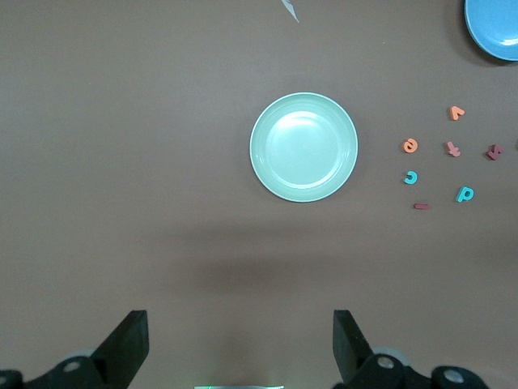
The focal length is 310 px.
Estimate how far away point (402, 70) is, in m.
0.575
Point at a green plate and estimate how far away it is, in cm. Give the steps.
Position in the image: (304, 139)
Edges: (303, 92), (303, 201)
Size in pixels = 201 - 92 = 109 px
Physical size ~ 19.6 cm
Depth = focal length * physical size / size in pixels = 310 * 19.6 / 109 = 55.7 cm
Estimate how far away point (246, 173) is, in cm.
60.0
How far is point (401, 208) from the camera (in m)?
0.615
